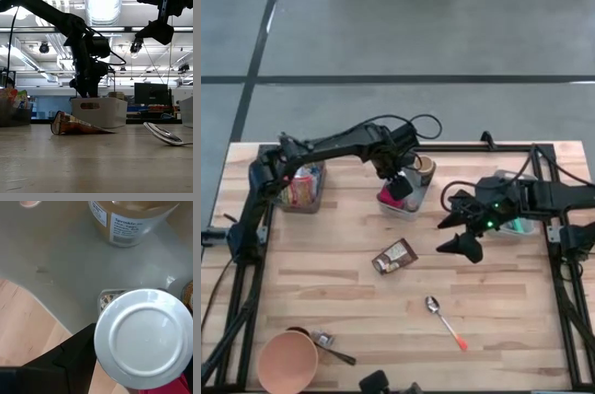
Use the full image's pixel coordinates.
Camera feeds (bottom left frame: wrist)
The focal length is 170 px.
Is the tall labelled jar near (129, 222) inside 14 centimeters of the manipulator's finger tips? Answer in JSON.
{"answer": true}
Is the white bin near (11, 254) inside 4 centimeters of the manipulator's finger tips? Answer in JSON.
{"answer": false}
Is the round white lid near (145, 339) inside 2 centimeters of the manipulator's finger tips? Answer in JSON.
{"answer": false}
